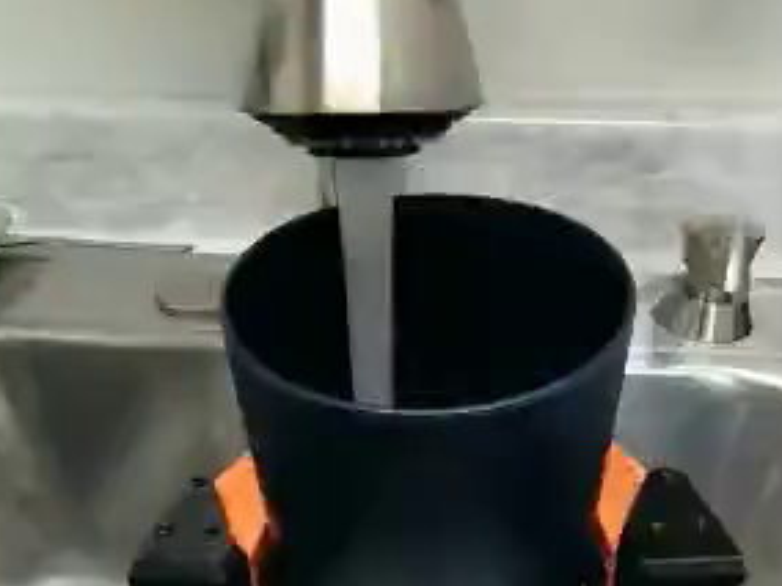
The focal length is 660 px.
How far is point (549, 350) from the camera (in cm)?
13.8
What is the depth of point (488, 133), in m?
0.413
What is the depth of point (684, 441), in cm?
32.7
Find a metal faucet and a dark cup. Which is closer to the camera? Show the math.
Metal faucet: pixel (706, 309), depth ~ 35.1 cm
Dark cup: pixel (430, 515), depth ~ 9.4 cm
Compare the depths: 9.4 < 35.1
Answer: dark cup
